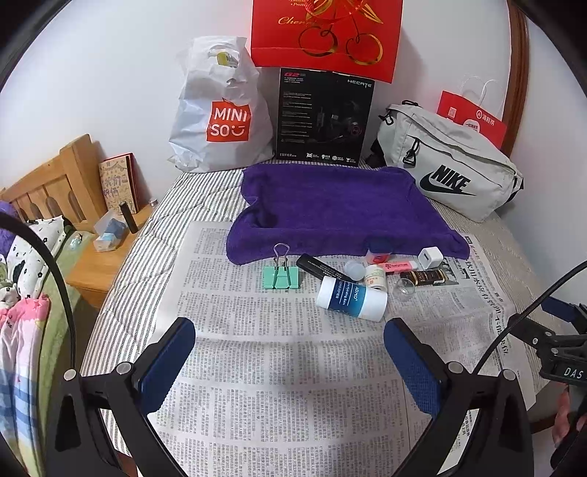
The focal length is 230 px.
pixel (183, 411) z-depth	160 millimeters.
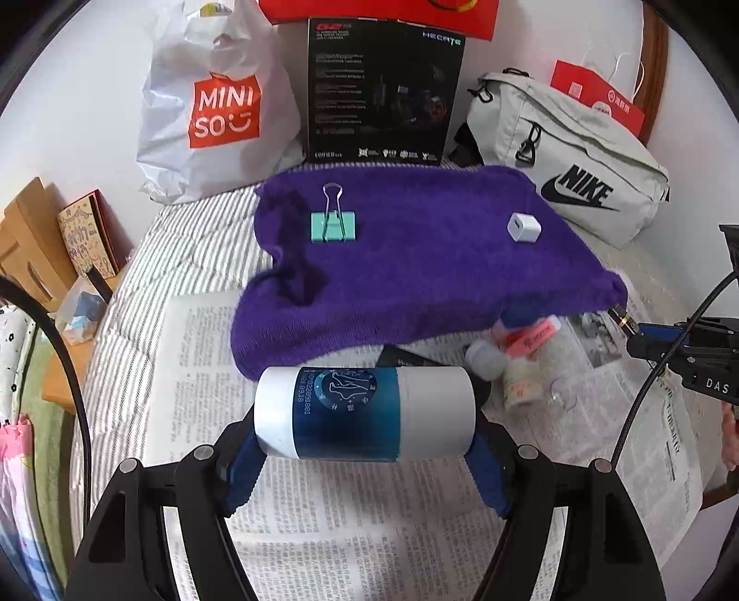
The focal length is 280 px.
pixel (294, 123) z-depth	309 millimeters.
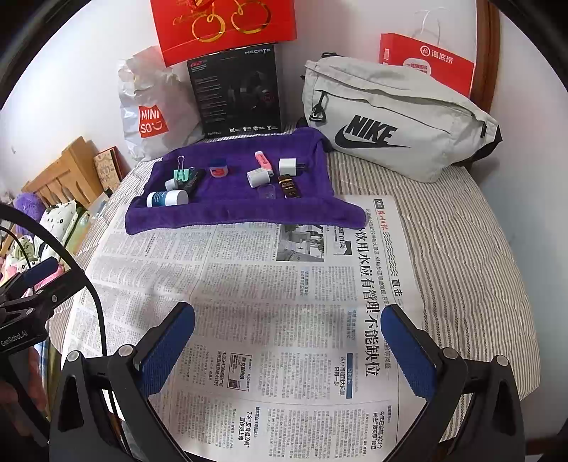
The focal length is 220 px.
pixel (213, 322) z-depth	226 millimeters.
